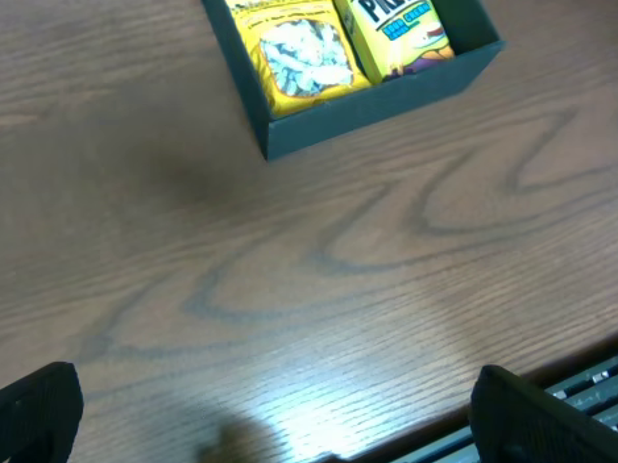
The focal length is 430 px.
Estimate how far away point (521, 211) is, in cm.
38.7
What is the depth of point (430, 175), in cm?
39.1
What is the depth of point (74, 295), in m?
0.36
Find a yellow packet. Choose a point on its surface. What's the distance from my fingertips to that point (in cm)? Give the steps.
Where the fingertips would meet: pixel (268, 388), depth: about 9.5 cm
Yellow packet: pixel (287, 26), depth: about 37.4 cm
Ahead = object depth - fingertip depth = 37.4 - 9.5 = 27.9 cm
Right of the fingertips: about 1.4 cm
Down from the fingertips: about -21.8 cm
Straight-line distance = sqrt(ahead^2 + right^2 + down^2) = sqrt(27.9^2 + 1.4^2 + (-21.8)^2) = 35.4 cm
